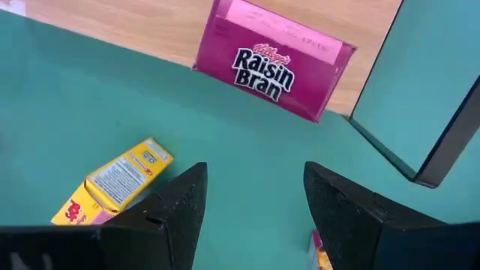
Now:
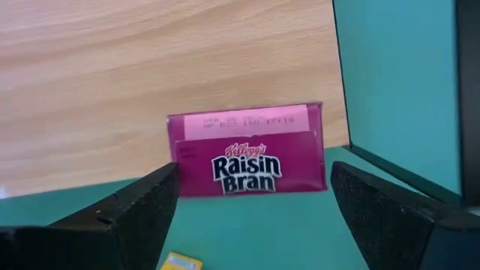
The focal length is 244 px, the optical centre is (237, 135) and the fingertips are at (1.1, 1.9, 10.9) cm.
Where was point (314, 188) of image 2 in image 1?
[309, 116]
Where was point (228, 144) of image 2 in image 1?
[260, 41]
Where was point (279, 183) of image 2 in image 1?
[283, 97]
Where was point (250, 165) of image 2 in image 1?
[268, 69]
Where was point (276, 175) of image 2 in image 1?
[285, 89]
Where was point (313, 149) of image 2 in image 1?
[326, 83]
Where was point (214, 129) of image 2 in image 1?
[254, 22]
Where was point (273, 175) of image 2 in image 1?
[282, 88]
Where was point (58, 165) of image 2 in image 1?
[85, 9]
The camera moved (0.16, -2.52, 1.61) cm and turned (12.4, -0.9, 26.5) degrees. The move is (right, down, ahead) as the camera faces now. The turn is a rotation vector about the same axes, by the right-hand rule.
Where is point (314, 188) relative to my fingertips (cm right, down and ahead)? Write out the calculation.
Match in image 1: (309, 116)
Lens distortion: small
Without the rotation = (309, 116) rotated by (-12.4, 0.9, -26.5) degrees = (308, 136)
Parallax in y = 136 - 188 = -52 px
Pixels from centre = 136 - 135 = 1 px
Depth = (focal length · move down - pixels from centre · move ahead) / parallax = (244 · (-2.52) - 1 · 1.61) / (-52) = (-614.88 - 1.61) / (-52) = -616.49 / (-52) = 11.9 cm
Right of the camera = (x - centre x) · depth / focal length = (314 - 237) · 11.9 / 244 = 3.8 cm
Down from the camera = (y - centre y) · depth / focal length = (188 - 135) · 11.9 / 244 = 2.6 cm
Offset = (right, down, depth) - fingertips = (3.8, 2.6, 11.9) - (1.1, 1.9, 10.9) = (2.7, 0.7, 1.0) cm
Would closing now pinch that exact spot? maybe
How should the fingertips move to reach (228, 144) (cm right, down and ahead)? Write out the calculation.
Match in image 1: (260, 41)
Lens distortion: small
Without the rotation = (260, 41) rotated by (-12.4, 0.9, -26.5) degrees = (232, 95)
Parallax in y = 95 - 144 = -49 px
Pixels from centre = 95 - 135 = -40 px
Depth = (focal length · move down - pixels from centre · move ahead) / parallax = (244 · (-2.52) - (-40) · 1.61) / (-49) = (-614.88 - (-64.4)) / (-49) = -550.48 / (-49) = 11.2 cm
Right of the camera = (x - centre x) · depth / focal length = (228 - 237) · 11.2 / 244 = -0.4 cm
Down from the camera = (y - centre y) · depth / focal length = (144 - 135) · 11.2 / 244 = 0.4 cm
Offset = (right, down, depth) - fingertips = (-0.4, 0.4, 11.2) - (1.1, 1.9, 10.9) = (-1.5, -1.5, 0.3) cm
Would closing now pinch that exact spot? maybe
